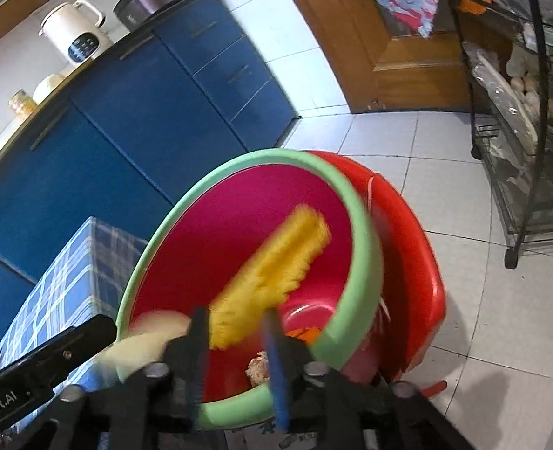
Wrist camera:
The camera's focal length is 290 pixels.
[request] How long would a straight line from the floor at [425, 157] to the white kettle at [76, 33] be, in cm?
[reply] I'd say 126.2 cm.
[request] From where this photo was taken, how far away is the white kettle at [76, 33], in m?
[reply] It's roughly 0.626 m from the lens.
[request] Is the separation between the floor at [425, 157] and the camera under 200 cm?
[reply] yes
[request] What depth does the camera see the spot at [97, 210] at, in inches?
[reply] 28.1 in.
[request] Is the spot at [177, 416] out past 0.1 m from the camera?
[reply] no
